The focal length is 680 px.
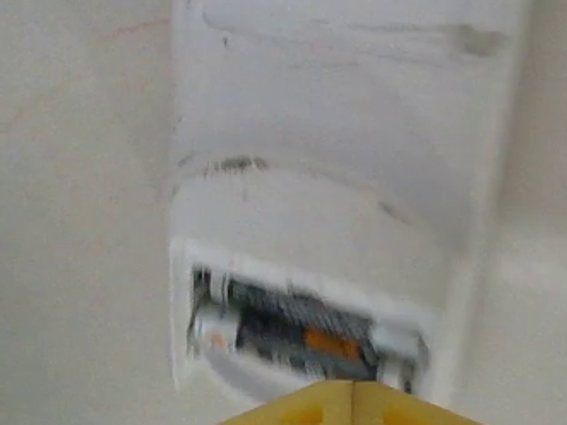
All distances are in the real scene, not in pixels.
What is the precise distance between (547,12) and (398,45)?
23 millimetres

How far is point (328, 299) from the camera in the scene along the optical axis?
115 mm

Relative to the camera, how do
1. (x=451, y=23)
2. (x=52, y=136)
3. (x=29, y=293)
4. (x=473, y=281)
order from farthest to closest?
(x=29, y=293)
(x=52, y=136)
(x=473, y=281)
(x=451, y=23)

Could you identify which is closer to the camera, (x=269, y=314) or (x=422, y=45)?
(x=422, y=45)

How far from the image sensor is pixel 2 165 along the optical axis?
0.160m

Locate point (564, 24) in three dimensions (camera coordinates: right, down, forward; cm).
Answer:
(4.2, -2.8, 9.6)

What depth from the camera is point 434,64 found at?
0.317 ft

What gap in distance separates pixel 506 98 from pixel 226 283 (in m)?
0.058

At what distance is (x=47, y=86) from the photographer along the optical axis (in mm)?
144

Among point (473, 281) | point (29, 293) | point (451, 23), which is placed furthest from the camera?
point (29, 293)

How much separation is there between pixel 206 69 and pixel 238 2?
0.012 m

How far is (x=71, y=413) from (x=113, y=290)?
0.159 ft

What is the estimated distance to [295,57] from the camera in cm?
10.0

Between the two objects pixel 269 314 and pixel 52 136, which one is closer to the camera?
pixel 269 314

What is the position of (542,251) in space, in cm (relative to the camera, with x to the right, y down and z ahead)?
(4.4, 0.7, 11.2)

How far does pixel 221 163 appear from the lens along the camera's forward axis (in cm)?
11.2

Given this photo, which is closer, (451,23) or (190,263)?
(451,23)

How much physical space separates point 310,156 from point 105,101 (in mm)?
55

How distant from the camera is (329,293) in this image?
0.114 m

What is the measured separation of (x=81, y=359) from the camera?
177 mm

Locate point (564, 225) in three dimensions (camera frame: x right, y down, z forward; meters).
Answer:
(0.047, 0.002, 0.109)

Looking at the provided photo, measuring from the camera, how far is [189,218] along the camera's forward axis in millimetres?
120

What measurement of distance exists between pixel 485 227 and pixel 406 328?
0.022 meters
